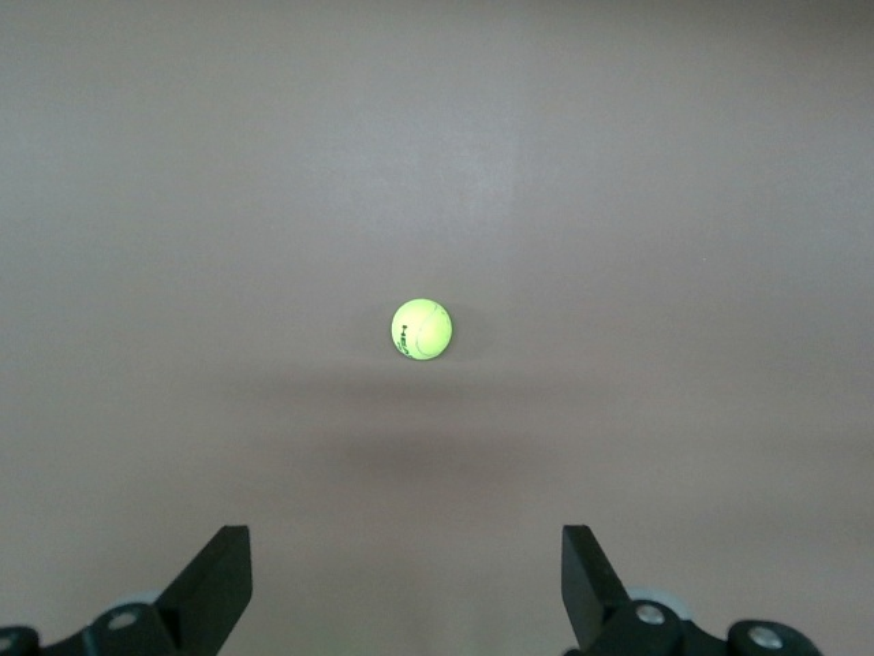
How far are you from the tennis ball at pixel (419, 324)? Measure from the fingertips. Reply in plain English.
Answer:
39.8 cm, roughly.
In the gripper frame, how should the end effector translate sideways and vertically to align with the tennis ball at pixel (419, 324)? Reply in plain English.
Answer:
Move 1.3 cm to the left and 3.7 cm up.
